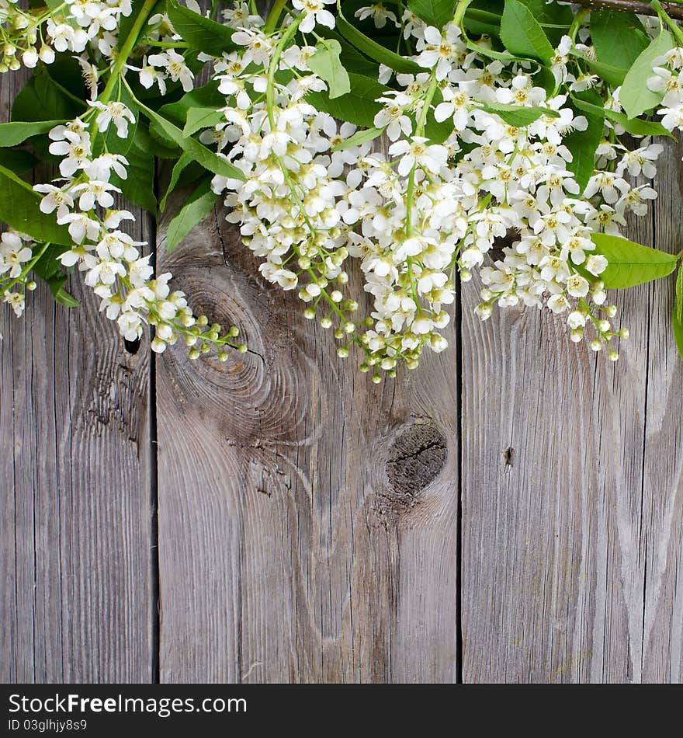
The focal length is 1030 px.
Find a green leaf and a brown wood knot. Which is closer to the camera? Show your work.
Green leaf: pixel (194, 147), depth ≈ 32.9 cm
Brown wood knot: pixel (415, 461), depth ≈ 40.0 cm
Depths: 32.9 < 40.0
Closer: green leaf
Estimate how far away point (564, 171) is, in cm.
33.7
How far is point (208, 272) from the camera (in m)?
0.40
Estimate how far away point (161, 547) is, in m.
0.40
